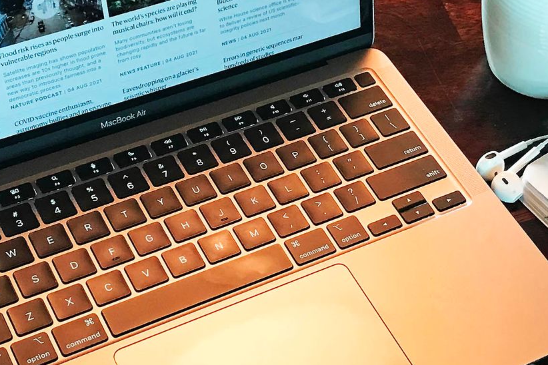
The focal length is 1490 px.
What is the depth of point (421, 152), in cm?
71.2
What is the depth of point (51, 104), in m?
0.681
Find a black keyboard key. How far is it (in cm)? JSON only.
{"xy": [195, 289], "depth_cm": 65.6}
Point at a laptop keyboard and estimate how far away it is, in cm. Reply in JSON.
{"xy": [150, 233], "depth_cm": 67.1}
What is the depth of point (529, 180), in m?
0.718
